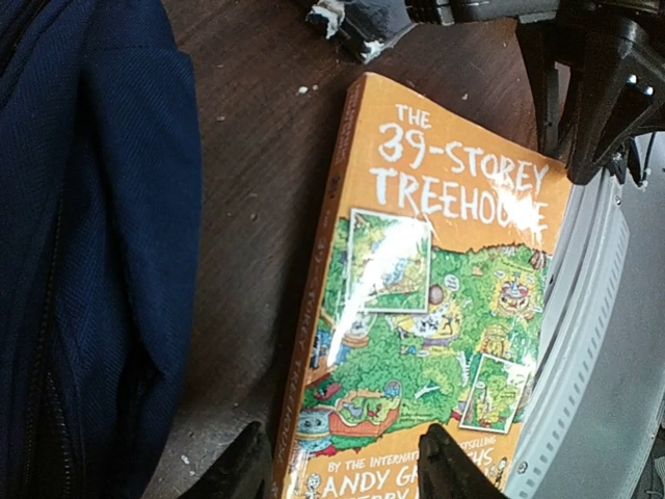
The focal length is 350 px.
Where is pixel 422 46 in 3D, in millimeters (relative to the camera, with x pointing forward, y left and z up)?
(180, -49, 129)

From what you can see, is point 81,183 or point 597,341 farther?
point 597,341

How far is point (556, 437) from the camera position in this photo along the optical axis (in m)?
0.225

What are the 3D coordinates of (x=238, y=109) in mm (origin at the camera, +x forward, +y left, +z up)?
(134, 43, 63)

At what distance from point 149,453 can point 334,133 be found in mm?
143

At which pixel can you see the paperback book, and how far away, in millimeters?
(436, 313), 144 millimeters

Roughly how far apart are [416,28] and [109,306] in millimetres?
213

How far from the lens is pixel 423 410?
14.0 centimetres

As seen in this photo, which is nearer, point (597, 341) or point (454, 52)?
point (454, 52)

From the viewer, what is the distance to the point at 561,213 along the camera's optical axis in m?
0.170

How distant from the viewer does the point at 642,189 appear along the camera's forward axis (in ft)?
1.116

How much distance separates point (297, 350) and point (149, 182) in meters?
0.083

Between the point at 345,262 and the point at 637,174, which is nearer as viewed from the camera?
the point at 345,262

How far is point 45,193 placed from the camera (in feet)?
0.169

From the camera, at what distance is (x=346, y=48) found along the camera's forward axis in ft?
0.514

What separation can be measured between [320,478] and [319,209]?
0.111 metres

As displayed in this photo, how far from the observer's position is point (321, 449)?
0.120 m

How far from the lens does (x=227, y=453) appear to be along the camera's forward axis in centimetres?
7.3
